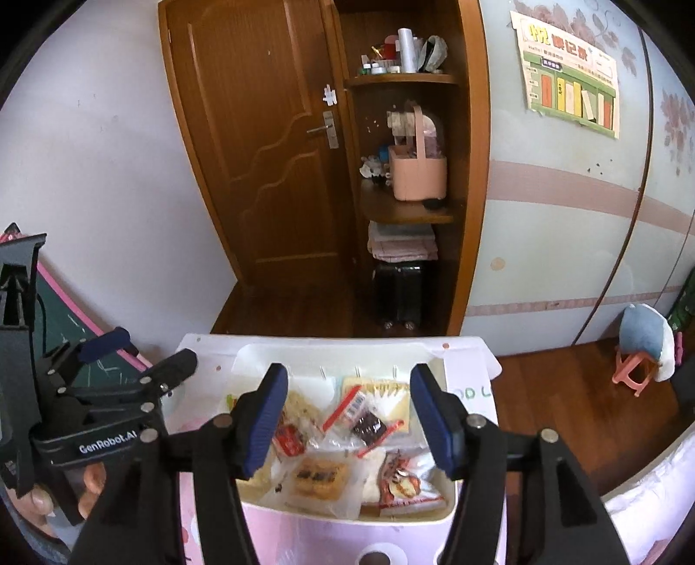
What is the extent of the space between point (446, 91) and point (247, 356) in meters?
0.801

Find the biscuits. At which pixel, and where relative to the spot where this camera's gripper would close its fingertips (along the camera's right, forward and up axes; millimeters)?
(319, 476), offset (-36, 135, -175)

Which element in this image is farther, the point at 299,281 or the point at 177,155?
the point at 299,281

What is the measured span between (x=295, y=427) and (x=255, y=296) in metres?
1.465

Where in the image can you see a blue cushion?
(643, 347)

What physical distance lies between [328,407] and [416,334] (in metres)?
0.966

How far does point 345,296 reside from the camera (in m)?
1.562

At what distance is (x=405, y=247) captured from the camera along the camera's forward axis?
1.033 metres

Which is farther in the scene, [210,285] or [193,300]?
[210,285]

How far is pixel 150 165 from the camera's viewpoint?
2.766ft

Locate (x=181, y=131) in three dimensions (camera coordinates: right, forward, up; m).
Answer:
(-0.891, 0.994, 0.892)

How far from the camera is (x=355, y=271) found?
5.263ft

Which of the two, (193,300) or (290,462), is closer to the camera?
(290,462)

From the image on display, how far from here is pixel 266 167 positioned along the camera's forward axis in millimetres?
1188

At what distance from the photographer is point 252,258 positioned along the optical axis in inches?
62.81

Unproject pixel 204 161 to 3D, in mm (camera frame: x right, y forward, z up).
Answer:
(-789, 1150, 752)

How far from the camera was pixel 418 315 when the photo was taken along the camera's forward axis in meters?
1.257

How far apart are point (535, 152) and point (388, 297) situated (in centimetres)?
87.3

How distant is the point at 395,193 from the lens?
814mm
